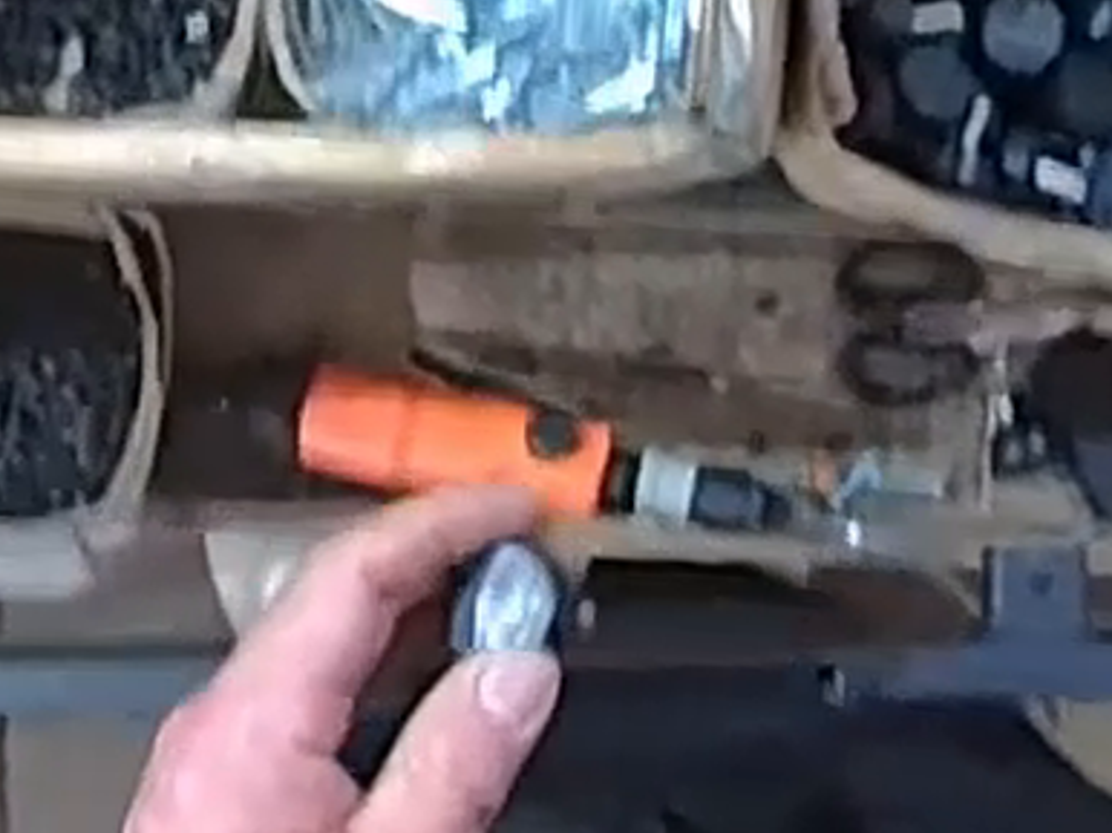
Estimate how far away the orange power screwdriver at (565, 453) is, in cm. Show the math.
Edge pixels: (292, 435), (849, 524)
Actual size across the line of sight: about 21.6 cm
Size in the image = sqrt((849 - 292)^2 + (524 - 435)^2) = 564 px
Focal length: about 2130 px
Distance = focal length * actual size / size in the image = 2130 * 21.6 / 564 = 81.6 cm
